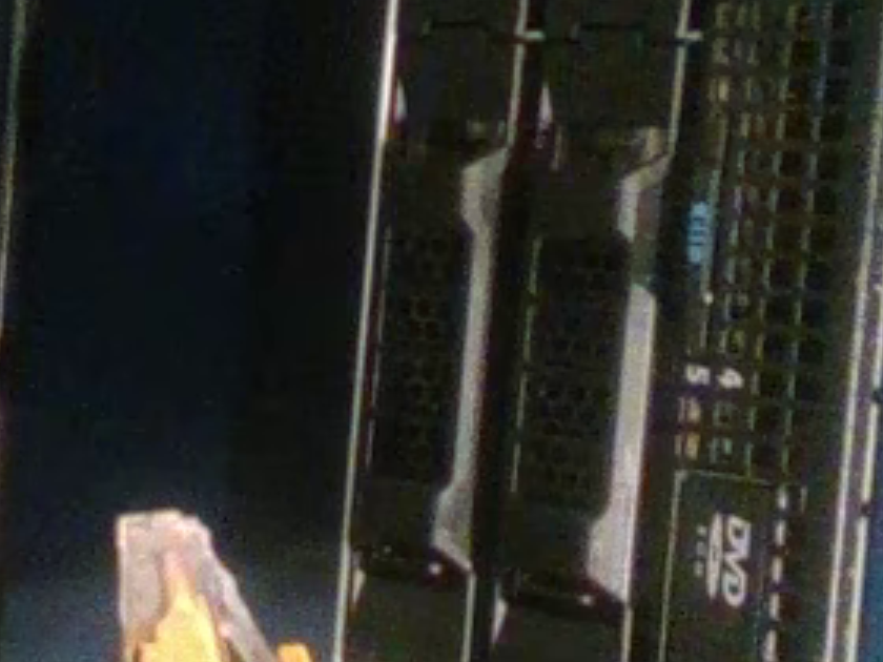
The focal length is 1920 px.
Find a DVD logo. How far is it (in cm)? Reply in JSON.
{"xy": [733, 531], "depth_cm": 29.6}
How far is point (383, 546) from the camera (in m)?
0.331
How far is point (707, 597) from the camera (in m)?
0.298
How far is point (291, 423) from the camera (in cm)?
34.6
